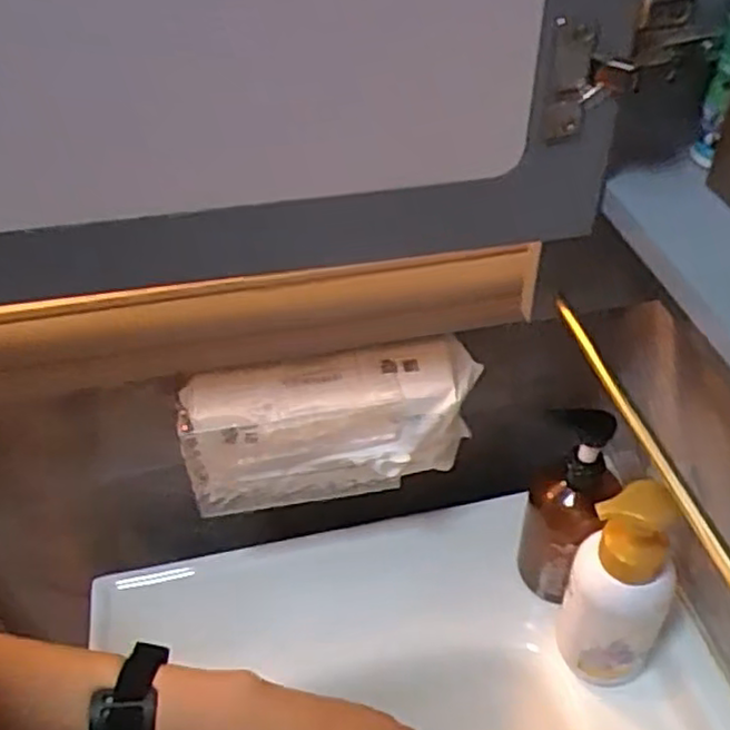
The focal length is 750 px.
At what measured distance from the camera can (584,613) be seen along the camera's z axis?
56.9cm

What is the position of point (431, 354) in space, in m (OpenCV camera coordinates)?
(0.054, -0.009, 0.610)

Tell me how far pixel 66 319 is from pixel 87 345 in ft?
0.082

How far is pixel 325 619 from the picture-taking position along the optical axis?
27.14 inches

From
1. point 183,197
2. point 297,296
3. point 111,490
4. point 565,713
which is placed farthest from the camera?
point 111,490

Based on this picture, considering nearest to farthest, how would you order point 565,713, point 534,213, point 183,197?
point 183,197 → point 534,213 → point 565,713

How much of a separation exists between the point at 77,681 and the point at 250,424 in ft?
0.675

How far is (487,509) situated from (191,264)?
43.3 cm

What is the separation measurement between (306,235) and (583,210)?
6.44 inches

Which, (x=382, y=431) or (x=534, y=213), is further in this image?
(x=382, y=431)

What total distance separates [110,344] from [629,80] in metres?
0.397

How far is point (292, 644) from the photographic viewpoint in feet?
2.237

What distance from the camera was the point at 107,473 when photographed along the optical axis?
716 mm

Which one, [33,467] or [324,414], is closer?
[324,414]

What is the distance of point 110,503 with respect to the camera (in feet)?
2.425

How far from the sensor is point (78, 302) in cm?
54.6

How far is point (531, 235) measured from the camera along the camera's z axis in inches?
18.03

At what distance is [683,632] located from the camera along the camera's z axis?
0.609 m

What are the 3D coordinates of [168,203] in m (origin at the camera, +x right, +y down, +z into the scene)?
(-0.104, -0.086, 0.398)

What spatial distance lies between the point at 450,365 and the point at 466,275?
0.073m

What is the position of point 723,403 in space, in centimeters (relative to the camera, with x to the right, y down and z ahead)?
(26.7, 2.9, 56.0)

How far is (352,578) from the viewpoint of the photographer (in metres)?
0.709

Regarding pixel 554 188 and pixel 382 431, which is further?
pixel 382 431
